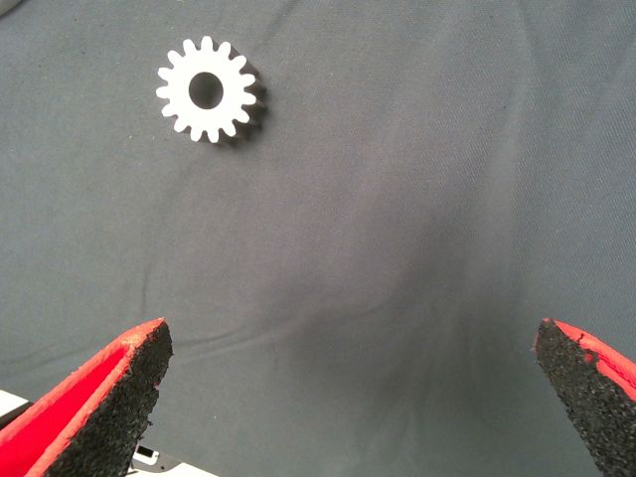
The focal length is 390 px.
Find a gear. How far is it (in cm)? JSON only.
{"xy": [206, 93], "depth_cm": 16.3}
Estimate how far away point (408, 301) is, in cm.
19.8
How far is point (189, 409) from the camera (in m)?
0.217
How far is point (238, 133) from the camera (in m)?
0.178
